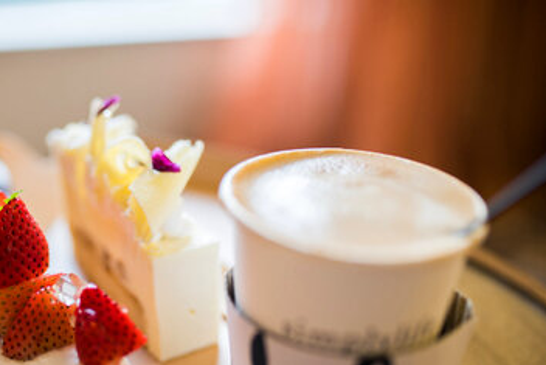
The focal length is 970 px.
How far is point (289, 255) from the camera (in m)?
0.318
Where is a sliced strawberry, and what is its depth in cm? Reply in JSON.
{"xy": [10, 247], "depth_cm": 38.4}
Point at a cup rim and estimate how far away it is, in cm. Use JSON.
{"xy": [321, 250], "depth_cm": 30.8}
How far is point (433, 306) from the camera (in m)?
0.324
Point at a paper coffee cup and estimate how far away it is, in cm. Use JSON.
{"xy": [348, 246], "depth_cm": 30.8}
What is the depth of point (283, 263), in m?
0.321
